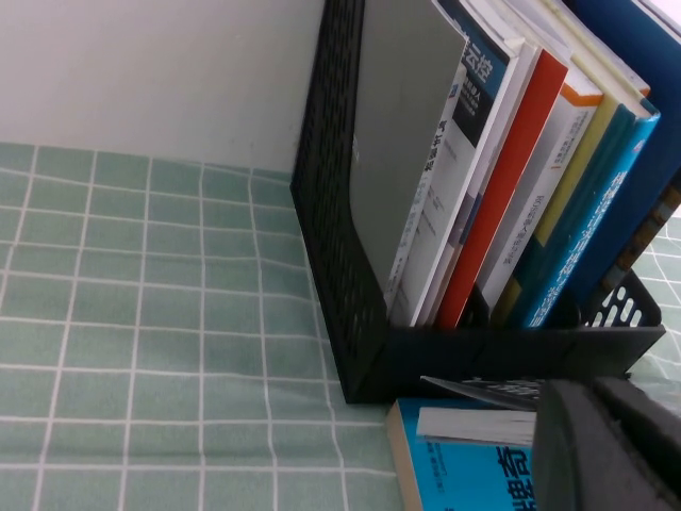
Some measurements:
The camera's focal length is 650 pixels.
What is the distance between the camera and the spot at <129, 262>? 0.547 m
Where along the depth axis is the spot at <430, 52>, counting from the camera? 0.356 m
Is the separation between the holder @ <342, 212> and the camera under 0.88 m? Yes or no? Yes
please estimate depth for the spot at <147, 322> 0.509 m
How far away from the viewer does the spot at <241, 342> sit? 0.520 m
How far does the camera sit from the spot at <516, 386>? 0.517 m
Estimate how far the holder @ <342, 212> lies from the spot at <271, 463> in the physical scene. 0.200 m
